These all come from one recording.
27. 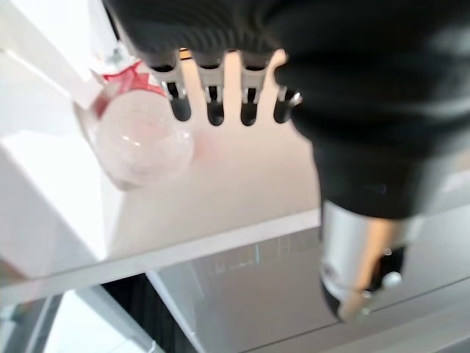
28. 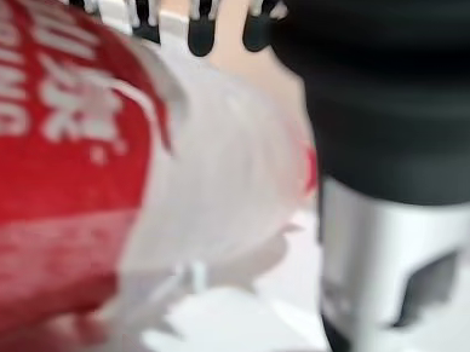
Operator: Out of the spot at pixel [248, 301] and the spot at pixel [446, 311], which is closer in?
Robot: The spot at pixel [248, 301] sits closer.
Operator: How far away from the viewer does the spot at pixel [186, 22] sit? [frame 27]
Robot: 6.4 centimetres or so.
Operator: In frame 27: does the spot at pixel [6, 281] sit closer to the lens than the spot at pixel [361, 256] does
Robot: nope
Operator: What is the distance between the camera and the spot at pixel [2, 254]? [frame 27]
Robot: Roughly 10.6 centimetres from the viewpoint.
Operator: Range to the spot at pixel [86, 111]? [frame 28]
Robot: 5.3 centimetres.
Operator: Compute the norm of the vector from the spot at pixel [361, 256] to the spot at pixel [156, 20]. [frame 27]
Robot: That's roughly 8.9 centimetres.
